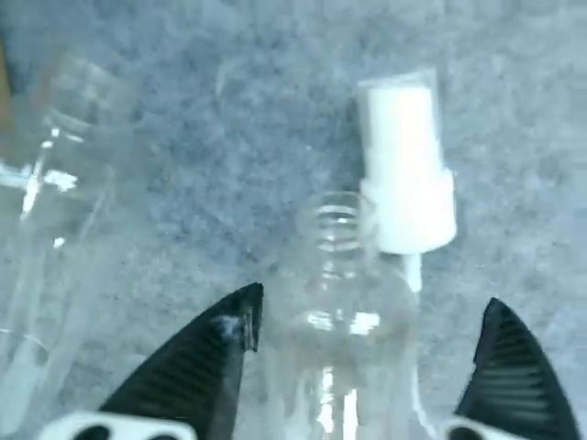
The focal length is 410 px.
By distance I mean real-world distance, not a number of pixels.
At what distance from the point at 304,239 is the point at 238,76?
0.048m

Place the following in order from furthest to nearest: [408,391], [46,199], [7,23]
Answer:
[408,391]
[46,199]
[7,23]

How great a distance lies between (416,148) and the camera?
10.4 centimetres

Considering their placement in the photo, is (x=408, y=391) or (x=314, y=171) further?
(x=408, y=391)

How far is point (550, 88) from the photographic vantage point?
10.3 cm

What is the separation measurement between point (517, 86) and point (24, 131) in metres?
0.131

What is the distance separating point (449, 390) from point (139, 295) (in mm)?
113

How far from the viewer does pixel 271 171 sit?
0.116 meters

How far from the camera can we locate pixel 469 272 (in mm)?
127

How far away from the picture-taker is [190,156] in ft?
0.377

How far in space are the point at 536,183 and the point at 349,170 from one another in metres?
0.051

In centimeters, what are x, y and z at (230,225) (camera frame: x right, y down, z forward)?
(-2.2, 0.1, 12.4)

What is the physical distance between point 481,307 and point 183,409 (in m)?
0.096

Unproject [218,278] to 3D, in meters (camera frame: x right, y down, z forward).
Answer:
(-0.027, 0.018, 0.132)

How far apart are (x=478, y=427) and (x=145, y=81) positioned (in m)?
0.107

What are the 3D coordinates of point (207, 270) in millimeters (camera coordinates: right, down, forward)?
(-31, 16, 131)

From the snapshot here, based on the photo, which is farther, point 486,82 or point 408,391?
point 408,391

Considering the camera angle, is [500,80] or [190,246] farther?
[190,246]

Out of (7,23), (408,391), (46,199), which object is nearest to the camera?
(7,23)

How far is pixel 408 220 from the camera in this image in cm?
11.0

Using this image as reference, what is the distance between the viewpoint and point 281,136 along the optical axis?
4.38 inches

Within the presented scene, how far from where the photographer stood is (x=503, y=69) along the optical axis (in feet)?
0.333

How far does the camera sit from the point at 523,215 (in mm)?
118
